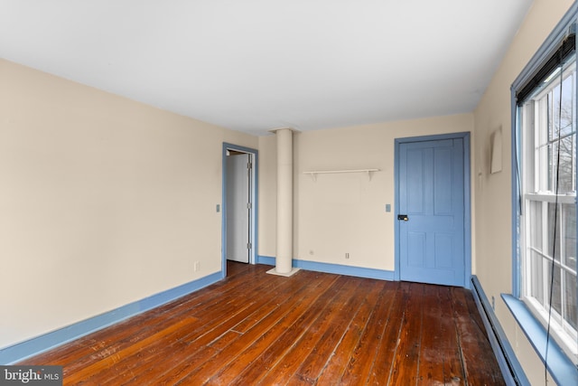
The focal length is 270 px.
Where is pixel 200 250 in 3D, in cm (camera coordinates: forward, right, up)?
(379, -123, -81)

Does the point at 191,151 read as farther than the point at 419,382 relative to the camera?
Yes

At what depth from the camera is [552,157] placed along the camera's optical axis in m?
1.52

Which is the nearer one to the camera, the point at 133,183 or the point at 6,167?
the point at 6,167

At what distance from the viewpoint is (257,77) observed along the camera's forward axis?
243cm

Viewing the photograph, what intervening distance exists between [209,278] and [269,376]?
2206 mm

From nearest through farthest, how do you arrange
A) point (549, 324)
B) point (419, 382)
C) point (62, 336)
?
point (549, 324), point (419, 382), point (62, 336)

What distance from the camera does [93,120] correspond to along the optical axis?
2613mm

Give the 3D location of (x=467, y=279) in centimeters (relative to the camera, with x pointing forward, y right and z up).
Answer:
(363, 239, -116)

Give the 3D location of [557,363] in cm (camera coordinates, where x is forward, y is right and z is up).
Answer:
(119, 117, -75)

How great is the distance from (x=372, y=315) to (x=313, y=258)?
1.75 metres

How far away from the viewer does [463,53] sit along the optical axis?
6.66 ft

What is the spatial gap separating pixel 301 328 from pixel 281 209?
2074 millimetres

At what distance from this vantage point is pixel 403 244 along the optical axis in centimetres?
396

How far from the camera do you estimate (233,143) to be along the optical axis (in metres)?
4.39

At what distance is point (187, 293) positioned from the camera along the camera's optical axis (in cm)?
355

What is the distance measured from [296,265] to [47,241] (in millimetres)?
3362

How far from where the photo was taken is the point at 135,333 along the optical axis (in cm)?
256

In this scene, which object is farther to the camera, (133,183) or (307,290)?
(307,290)

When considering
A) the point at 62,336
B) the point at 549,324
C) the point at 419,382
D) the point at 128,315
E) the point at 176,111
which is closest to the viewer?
the point at 549,324

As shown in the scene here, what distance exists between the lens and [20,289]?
84.0 inches

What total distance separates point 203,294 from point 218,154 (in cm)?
197

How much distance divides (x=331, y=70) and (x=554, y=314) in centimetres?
215
